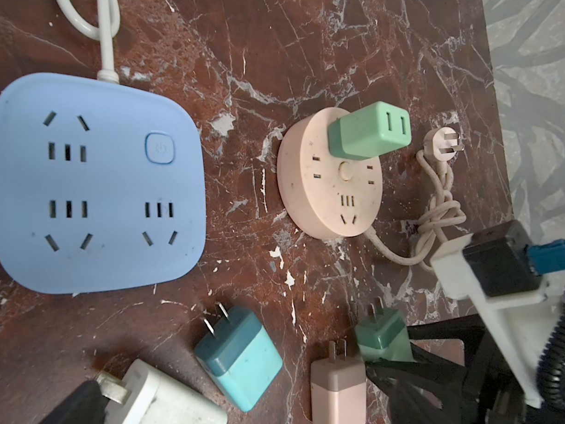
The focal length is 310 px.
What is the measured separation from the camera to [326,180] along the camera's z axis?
0.250m

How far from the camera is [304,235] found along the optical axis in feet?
0.885

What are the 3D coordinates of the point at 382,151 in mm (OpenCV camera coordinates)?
(74, -43, 248)

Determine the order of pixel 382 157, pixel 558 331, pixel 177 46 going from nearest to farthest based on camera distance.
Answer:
pixel 558 331 < pixel 177 46 < pixel 382 157

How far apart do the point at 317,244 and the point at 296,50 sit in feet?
0.537

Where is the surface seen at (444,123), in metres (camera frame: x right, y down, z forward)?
(0.219, -0.112, 0.460)

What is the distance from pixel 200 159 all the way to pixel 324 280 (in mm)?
153

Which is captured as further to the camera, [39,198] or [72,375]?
[72,375]

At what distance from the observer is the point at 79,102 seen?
0.143 metres

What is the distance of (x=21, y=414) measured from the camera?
0.136 metres

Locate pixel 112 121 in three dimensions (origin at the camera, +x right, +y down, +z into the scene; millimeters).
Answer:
(-87, -43, 152)

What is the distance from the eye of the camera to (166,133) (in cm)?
16.9

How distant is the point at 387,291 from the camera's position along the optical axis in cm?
33.4

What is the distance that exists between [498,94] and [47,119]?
739 millimetres

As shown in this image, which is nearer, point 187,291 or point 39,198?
point 39,198

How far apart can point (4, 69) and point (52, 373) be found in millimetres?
149

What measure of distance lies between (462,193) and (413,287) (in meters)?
0.182

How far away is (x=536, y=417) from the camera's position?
0.194m

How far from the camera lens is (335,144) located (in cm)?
24.8

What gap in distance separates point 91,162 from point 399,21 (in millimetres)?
408

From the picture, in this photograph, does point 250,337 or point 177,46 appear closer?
point 250,337

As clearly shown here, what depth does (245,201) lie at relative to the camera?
234 millimetres

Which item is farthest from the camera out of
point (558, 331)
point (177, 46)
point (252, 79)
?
point (252, 79)
